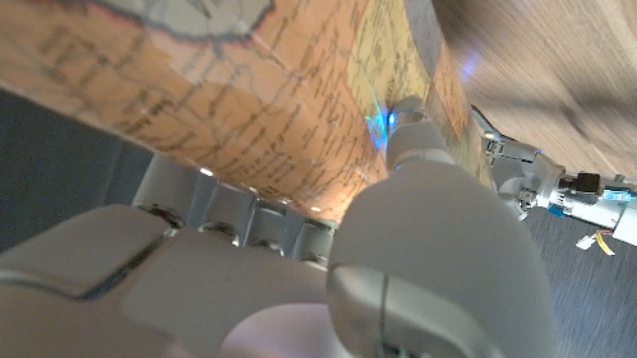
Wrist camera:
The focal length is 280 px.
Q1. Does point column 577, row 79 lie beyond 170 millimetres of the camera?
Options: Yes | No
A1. Yes

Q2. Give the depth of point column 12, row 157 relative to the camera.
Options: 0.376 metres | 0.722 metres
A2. 0.722 metres

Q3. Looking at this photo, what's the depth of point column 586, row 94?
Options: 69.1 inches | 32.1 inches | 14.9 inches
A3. 14.9 inches

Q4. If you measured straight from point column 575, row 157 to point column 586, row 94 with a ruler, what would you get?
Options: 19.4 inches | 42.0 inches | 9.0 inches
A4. 9.0 inches

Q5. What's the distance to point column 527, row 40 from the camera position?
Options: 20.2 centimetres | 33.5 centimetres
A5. 33.5 centimetres

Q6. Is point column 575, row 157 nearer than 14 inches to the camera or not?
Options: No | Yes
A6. No

